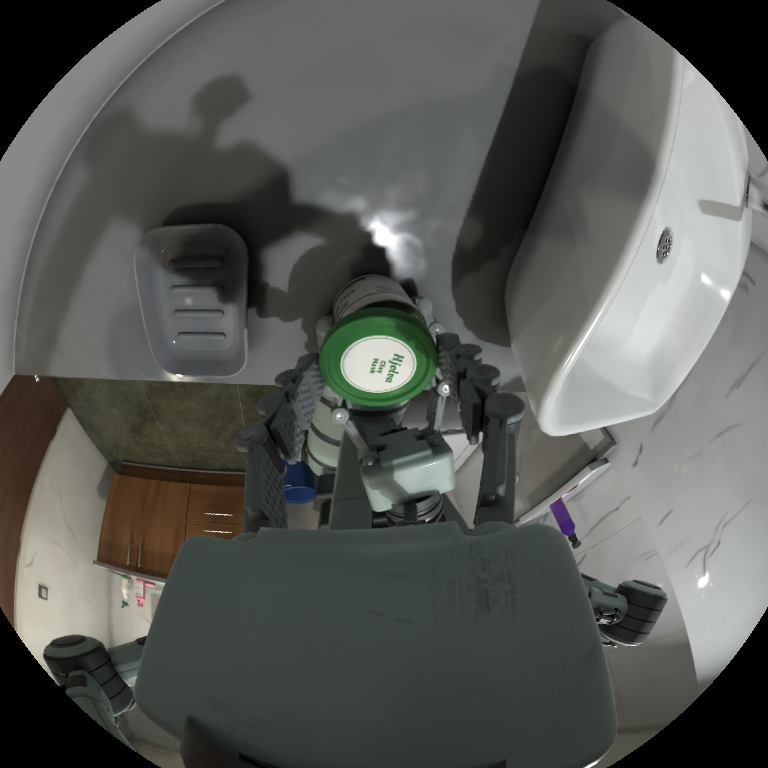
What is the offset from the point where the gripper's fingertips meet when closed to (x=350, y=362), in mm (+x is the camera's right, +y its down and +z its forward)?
(-16, -5, 2)

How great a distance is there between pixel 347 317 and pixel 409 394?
65 millimetres

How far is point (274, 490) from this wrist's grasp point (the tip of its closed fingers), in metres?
0.087

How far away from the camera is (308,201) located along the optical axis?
14.5 cm

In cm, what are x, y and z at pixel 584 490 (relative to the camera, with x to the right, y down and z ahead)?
(87.6, 46.5, 87.5)

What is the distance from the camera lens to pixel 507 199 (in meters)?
0.167

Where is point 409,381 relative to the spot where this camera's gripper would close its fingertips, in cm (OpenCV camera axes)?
(1.9, 0.6, 1.5)

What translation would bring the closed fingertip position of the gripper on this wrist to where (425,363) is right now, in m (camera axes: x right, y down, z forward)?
(0.027, -0.005, 0.005)

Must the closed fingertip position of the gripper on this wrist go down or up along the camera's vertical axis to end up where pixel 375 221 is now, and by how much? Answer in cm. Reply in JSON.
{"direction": "up", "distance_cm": 10.8}

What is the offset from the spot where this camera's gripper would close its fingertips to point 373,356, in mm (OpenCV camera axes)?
(-3, -8, 0)

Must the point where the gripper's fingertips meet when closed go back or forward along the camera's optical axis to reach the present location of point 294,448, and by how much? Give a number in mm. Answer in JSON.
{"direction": "back", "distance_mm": 39}

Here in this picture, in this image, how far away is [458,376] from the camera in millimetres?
115

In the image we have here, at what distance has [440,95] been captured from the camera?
4.03 inches

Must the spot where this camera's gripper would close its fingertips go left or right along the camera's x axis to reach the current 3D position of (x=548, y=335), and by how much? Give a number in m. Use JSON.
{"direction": "right", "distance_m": 0.107}

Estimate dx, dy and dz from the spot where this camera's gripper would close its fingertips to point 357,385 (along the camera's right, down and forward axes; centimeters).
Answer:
(-1.3, 0.8, 1.6)

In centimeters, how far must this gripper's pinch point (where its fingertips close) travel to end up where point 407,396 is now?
3.3

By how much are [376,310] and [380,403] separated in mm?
67

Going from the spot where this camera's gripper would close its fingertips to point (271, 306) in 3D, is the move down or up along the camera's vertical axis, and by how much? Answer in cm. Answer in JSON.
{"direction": "up", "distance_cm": 5.3}

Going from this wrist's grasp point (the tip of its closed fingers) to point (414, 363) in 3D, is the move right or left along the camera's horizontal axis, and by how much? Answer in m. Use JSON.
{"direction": "right", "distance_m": 0.021}

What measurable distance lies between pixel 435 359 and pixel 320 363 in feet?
0.215
